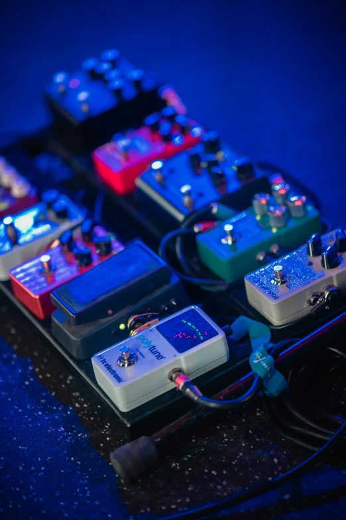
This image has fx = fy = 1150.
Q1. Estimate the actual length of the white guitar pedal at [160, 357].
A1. Roughly 10.8 cm.

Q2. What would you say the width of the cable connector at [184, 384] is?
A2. 1.2 cm wide.

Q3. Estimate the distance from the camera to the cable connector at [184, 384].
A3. Around 91.3 cm.

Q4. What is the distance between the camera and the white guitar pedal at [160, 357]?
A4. 92.7 cm.

